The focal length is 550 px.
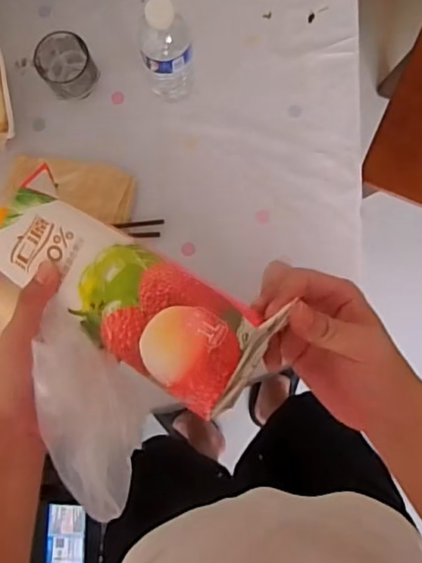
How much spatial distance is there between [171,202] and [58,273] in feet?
1.43

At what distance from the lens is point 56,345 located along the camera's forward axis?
38.3 cm

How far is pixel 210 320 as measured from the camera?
363mm

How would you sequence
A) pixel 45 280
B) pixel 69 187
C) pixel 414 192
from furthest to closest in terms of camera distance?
pixel 414 192, pixel 69 187, pixel 45 280

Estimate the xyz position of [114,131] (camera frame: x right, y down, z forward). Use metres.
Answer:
(-0.144, -0.225, 0.780)

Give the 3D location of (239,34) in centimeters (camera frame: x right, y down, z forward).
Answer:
(4.0, -36.0, 75.4)

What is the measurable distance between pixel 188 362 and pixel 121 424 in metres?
0.09

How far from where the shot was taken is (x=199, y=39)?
75.1 cm

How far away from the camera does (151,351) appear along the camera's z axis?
0.38m

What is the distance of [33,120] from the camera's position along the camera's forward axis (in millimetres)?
749

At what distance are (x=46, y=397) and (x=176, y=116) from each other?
50.8 cm

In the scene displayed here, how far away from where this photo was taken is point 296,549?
43.7 cm

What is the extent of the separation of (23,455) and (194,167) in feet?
1.63

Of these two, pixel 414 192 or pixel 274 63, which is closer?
pixel 274 63

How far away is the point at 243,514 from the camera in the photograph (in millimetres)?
509

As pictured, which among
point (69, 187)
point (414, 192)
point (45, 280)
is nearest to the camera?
point (45, 280)

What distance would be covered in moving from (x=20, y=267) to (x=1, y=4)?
0.56 metres

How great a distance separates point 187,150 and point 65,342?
475 millimetres

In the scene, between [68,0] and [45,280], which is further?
[68,0]

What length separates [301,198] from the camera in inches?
30.40

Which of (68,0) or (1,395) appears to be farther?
(68,0)

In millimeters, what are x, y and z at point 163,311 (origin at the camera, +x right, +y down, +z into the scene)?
(-33, 18, 371)

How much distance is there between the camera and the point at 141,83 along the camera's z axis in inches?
29.82
